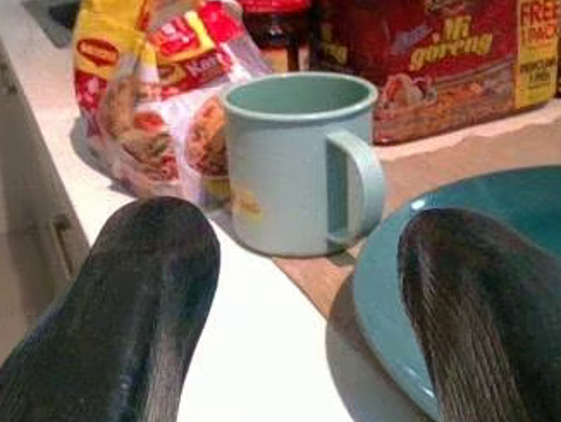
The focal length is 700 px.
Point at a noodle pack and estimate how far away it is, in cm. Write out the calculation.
Pixel: (443, 35)
Edge pixels: (323, 63), (560, 25)
Span in pixels = √((560 - 323)² + (63 - 25)²) = 240 px
Real span ≈ 18.1 cm
Distance = focal length × real span / span in pixels = 700 × 18.1 / 240 = 52.8 cm
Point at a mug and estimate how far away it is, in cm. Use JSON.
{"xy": [296, 166], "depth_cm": 33.9}
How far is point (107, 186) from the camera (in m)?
0.462
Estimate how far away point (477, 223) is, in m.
0.090
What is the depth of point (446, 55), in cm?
49.0
